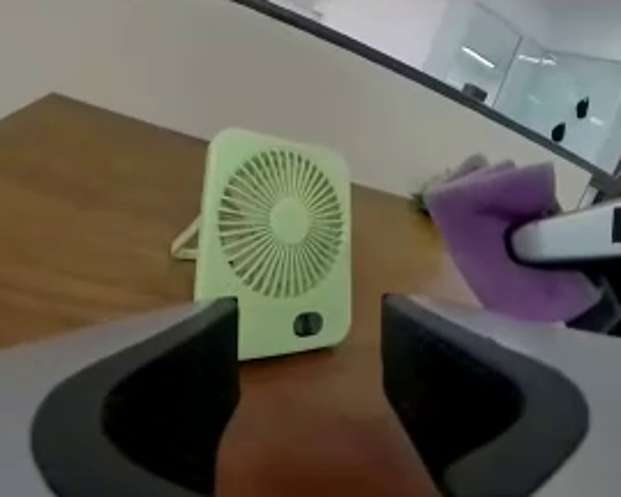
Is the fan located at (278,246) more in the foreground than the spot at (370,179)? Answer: Yes
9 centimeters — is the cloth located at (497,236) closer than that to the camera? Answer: No
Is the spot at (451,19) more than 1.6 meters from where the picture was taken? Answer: Yes
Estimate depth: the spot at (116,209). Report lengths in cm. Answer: 33.3 centimeters
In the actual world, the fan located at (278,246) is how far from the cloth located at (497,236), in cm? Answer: 15.0 centimeters
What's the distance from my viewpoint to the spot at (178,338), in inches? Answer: 3.5 inches
